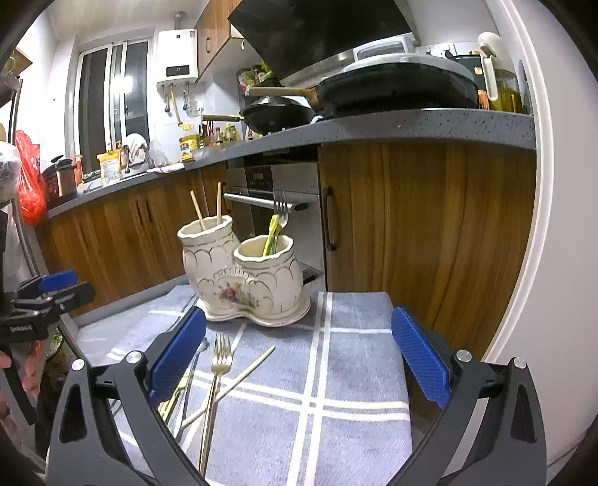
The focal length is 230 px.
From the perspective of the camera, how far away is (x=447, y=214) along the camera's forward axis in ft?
0.962

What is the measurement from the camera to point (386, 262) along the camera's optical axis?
424mm

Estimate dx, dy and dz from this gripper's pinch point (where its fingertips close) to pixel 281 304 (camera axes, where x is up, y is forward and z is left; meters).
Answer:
(-0.041, 0.164, 0.021)

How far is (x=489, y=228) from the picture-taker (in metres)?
0.240

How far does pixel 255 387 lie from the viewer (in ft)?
0.740

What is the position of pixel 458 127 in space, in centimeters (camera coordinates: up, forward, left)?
(15.1, 21.3, -20.8)

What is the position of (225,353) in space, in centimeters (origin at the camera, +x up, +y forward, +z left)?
(-14.6, 27.6, 9.6)

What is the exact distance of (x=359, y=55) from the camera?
0.338 m

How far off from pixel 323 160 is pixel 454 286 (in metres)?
0.361

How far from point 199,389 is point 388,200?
1.337 ft

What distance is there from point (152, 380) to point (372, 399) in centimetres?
21.8

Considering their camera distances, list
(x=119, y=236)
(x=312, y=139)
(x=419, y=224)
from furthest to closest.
(x=119, y=236), (x=312, y=139), (x=419, y=224)

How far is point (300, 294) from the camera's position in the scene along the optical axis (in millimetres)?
332

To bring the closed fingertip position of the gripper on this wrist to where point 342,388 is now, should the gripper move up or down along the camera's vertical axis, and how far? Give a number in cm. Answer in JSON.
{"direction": "down", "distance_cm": 11.9}

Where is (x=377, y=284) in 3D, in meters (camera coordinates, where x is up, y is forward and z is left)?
(-0.082, 0.462, -0.171)

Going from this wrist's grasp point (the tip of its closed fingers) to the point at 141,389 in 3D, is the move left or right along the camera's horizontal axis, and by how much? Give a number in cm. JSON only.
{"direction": "left", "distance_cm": 4.8}

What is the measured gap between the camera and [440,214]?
303 millimetres

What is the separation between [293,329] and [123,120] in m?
2.131

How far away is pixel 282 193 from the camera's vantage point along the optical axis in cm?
63.9

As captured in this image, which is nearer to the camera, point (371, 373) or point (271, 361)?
point (371, 373)

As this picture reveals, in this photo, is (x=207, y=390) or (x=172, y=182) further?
(x=172, y=182)

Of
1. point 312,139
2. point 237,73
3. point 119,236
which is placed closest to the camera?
point 312,139

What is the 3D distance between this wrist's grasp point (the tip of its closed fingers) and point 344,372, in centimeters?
16.0

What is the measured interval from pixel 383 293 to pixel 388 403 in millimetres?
208

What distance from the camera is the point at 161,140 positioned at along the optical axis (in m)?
1.463

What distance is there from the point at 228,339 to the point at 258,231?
586mm

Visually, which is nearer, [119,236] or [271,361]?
[271,361]
